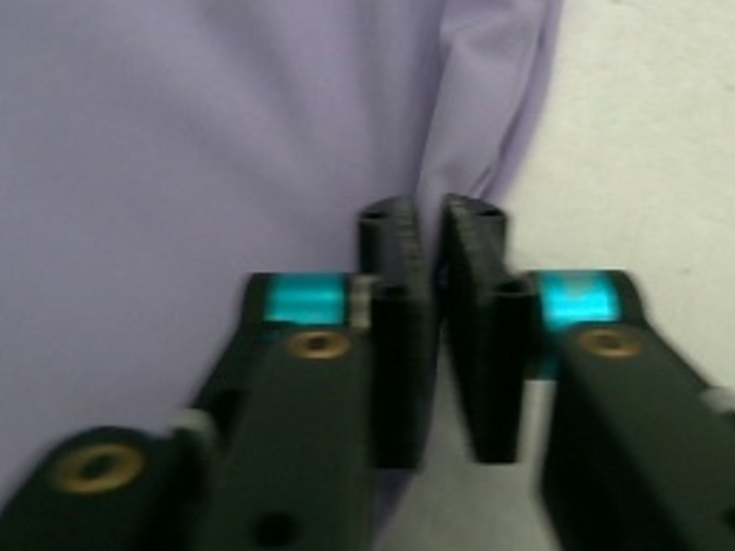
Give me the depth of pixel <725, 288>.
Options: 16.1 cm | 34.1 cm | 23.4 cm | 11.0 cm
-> 11.0 cm
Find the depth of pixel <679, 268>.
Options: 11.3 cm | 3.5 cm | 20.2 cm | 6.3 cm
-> 11.3 cm
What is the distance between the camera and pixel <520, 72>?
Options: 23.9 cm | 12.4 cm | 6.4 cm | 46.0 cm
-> 12.4 cm
